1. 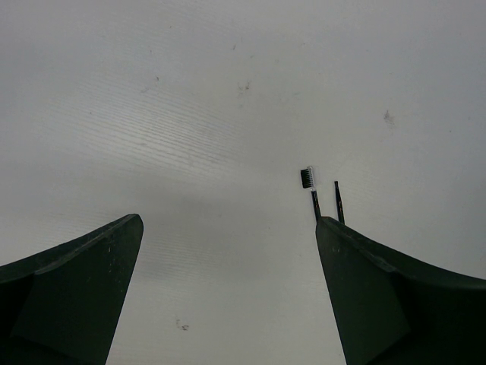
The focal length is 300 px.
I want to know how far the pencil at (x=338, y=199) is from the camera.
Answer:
36.5cm.
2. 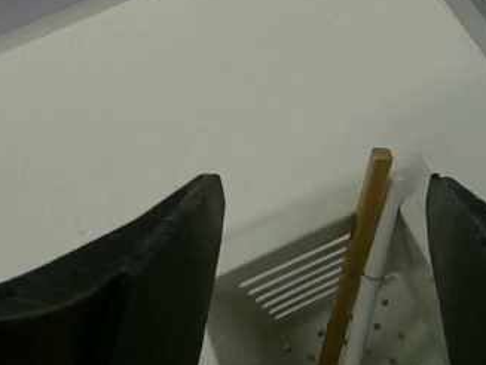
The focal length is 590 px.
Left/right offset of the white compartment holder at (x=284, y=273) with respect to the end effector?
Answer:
1.4cm to the left.
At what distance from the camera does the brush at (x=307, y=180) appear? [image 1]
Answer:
35.0cm.
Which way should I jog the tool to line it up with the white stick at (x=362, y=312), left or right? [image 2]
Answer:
Right.
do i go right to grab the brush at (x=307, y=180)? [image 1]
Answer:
Yes.
